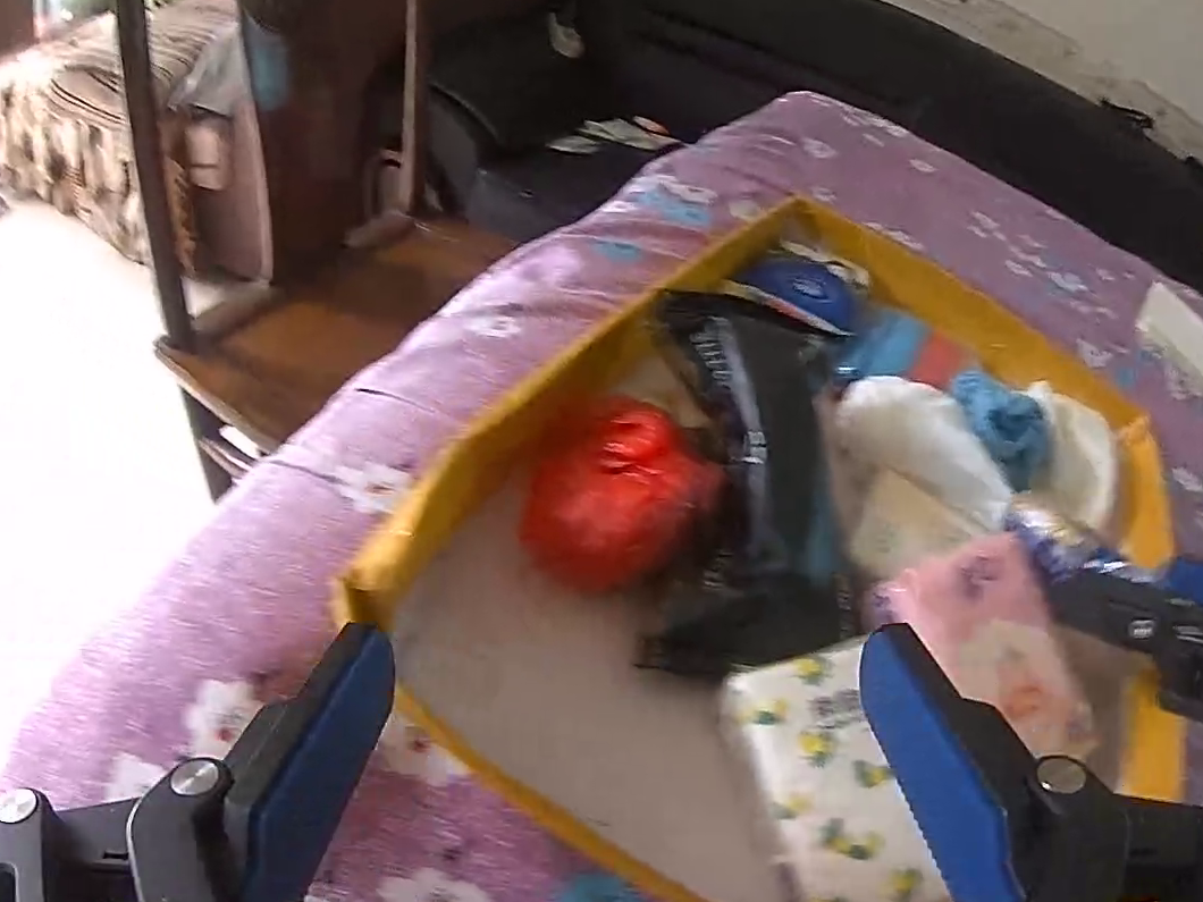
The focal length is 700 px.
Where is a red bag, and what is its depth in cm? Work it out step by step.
Position in the image: (616, 491)
Edges: (542, 570), (677, 426)
Apparent size = √((677 − 542)² + (570 − 426)²) = 197 px
Real size ≈ 5.6 cm
Distance = focal length × real size / apparent size = 700 × 5.6 / 197 = 19.9 cm
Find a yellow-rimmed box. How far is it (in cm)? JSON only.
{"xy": [520, 406], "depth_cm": 18.9}
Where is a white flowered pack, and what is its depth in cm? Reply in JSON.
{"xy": [815, 803], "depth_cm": 14.3}
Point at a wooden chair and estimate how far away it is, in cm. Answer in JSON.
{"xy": [270, 55], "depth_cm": 54.3}
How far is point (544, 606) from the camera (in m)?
0.188
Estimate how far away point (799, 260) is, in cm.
33.0
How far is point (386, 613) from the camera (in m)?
0.145
